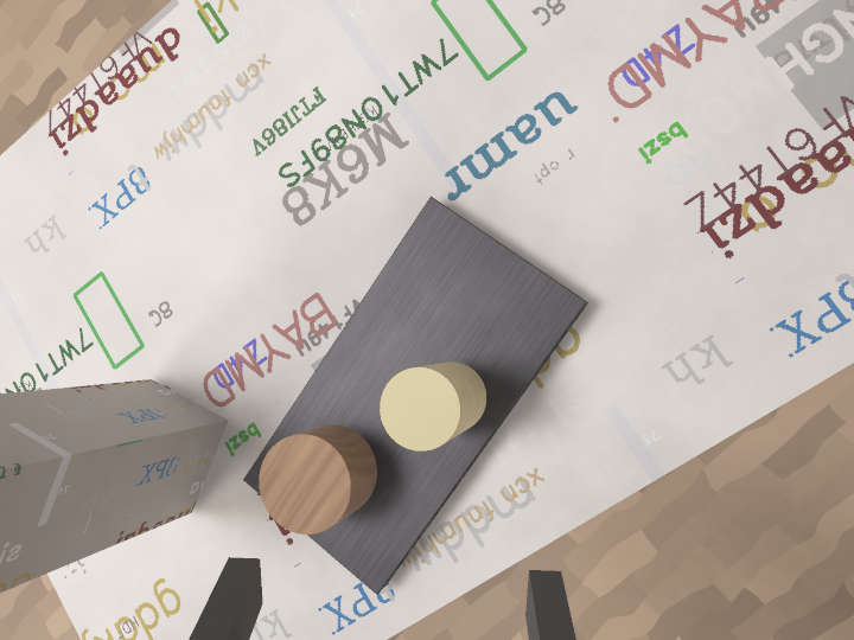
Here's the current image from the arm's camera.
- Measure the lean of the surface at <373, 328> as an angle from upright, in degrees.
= 90
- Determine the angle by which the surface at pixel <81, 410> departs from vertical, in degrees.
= 0
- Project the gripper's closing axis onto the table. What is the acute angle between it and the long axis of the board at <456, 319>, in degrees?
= 57
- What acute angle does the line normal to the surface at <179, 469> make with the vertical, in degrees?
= 90
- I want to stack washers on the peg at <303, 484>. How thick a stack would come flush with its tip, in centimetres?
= 3.3
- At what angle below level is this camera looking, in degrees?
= 75
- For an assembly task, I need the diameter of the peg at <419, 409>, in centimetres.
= 3.2
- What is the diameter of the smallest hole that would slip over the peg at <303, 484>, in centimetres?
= 4.3
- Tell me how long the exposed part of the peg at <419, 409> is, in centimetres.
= 5.3
